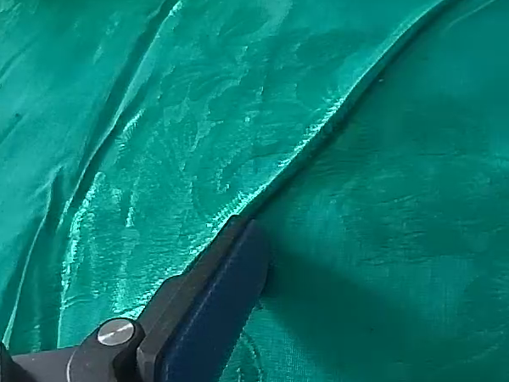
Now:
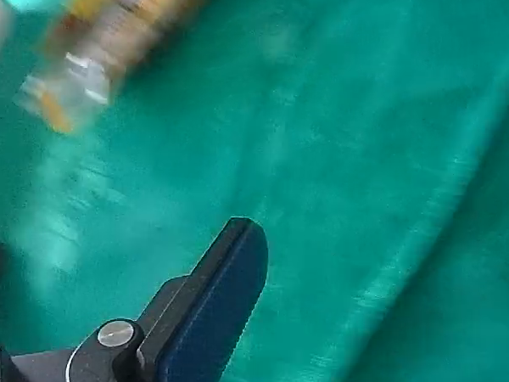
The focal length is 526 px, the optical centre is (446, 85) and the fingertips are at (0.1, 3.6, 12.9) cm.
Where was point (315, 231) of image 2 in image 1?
[174, 146]
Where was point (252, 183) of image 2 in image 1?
[124, 89]
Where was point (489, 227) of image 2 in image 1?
[347, 174]
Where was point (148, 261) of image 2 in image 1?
[4, 149]
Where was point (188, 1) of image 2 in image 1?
out of view
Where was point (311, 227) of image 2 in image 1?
[172, 142]
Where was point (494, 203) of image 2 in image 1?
[355, 150]
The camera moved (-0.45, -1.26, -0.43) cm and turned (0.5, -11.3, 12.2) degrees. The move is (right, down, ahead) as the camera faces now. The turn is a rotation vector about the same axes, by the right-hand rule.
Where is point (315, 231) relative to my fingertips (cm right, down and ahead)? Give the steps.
Match in image 1: (174, 146)
Lens distortion: large, but it has little effect on this depth
Without the rotation = (174, 146) rotated by (-0.5, 11.3, -12.2) degrees = (311, 188)
Disparity in y = 188 − 231 = -43 px
Pixels from centre = 188 − 85 = 103 px
Depth = (focal length × move down − pixels from centre × move ahead) ÷ disparity = (526 × (-1.26) − 103 × (-0.43)) ÷ (-43) = (-662.76 − (-44.29)) ÷ (-43) = -618.47 ÷ (-43) = 14.4 cm
Right of the camera ≈ -3.8 cm
Down from the camera ≈ 4.2 cm
Offset = (right, down, depth) − fingertips = (-3.8, 4.2, 14.4) − (0.1, 3.6, 12.9) = (-3.9, 0.6, 1.5) cm
Between the fingers? maybe
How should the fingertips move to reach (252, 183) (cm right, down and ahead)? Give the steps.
Match in image 1: (124, 89)
Lens distortion: large, but it has little effect on this depth
Without the rotation = (124, 89) rotated by (-0.5, 11.3, -12.2) degrees = (260, 144)
Disparity in y = 144 − 183 = -39 px
Pixels from centre = 144 − 85 = 59 px
Depth = (focal length × move down − pixels from centre × move ahead) ÷ disparity = (526 × (-1.26) − 59 × (-0.43)) ÷ (-39) = (-662.76 − (-25.37)) ÷ (-39) = -637.39 ÷ (-39) = 16.3 cm
Right of the camera ≈ -6.4 cm
Down from the camera ≈ 3.2 cm
Offset = (right, down, depth) − fingertips = (-6.4, 3.2, 16.3) − (0.1, 3.6, 12.9) = (-6.5, -0.4, 3.4) cm
Between the fingers? no
